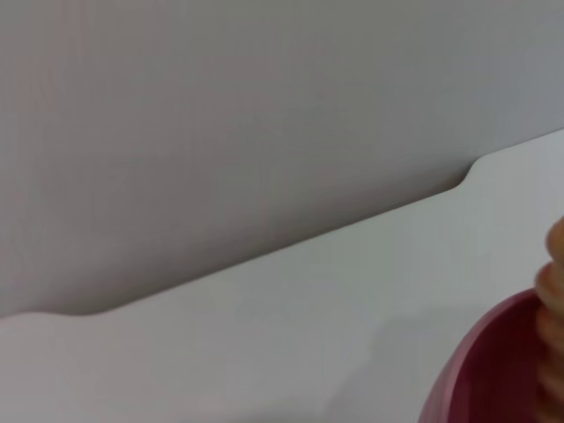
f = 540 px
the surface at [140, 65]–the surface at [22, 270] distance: 6.1 inches
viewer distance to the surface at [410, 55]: 14.5 inches
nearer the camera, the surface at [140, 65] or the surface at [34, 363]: the surface at [140, 65]
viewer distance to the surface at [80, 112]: 11.2 inches
